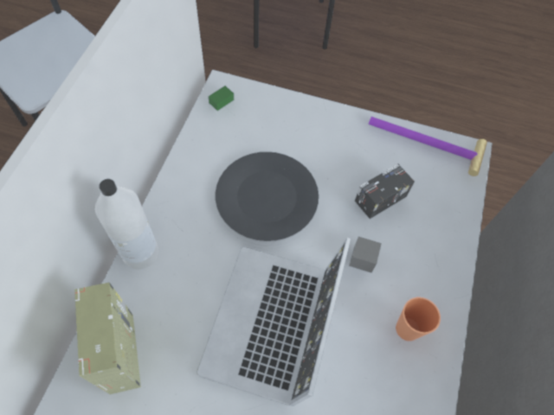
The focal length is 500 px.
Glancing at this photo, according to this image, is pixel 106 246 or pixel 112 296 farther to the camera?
pixel 106 246

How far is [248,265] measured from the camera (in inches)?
46.50

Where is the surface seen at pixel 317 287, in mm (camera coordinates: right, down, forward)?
(93, 186, 1162)

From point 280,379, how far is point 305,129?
0.68m

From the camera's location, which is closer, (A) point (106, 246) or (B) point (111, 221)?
(B) point (111, 221)

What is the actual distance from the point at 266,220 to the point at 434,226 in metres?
0.42

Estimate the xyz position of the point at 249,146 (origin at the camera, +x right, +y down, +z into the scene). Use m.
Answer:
(-0.075, -0.167, 1.363)

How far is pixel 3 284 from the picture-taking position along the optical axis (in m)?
0.84

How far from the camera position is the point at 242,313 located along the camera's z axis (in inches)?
44.29

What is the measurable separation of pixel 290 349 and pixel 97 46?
732 mm

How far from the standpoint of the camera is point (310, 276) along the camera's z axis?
1.17 meters

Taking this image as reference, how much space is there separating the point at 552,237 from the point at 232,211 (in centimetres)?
78.0

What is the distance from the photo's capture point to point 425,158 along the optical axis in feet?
4.48

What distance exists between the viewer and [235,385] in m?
1.05

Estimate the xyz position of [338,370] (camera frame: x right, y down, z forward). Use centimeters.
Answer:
(13.2, 35.3, 108.5)

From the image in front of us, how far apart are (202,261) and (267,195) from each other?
0.24 meters

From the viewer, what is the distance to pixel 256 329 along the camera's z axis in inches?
43.59

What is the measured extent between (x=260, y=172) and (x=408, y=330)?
54.4 cm

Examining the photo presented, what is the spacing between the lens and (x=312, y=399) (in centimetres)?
105.5

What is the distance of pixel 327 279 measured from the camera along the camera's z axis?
1.09 m
